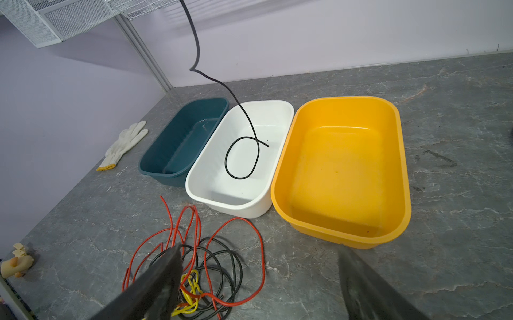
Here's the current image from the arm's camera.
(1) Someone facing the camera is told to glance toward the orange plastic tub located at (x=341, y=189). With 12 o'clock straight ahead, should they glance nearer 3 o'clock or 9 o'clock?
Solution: 9 o'clock
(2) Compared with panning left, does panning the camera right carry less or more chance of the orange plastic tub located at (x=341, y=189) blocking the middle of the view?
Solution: more
